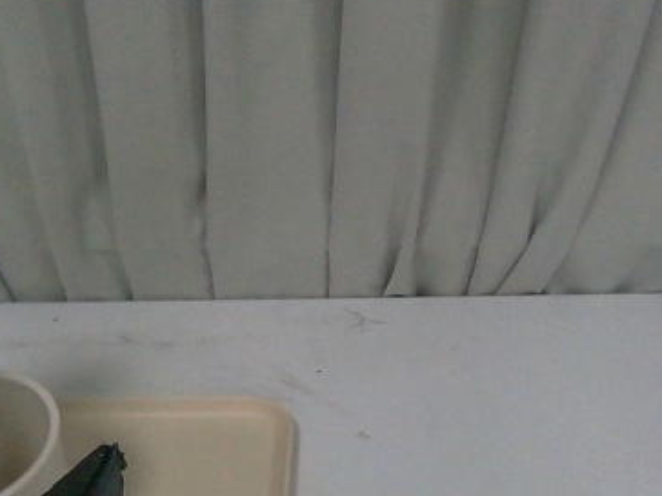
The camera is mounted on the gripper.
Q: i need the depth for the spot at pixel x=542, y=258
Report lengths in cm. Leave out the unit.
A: 59.4
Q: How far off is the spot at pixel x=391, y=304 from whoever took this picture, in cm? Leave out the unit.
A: 62.1
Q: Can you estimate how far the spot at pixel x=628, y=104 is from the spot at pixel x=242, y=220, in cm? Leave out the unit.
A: 29.6
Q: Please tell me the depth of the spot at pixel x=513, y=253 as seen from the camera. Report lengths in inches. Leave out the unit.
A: 23.3
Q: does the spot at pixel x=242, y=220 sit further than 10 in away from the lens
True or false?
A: true
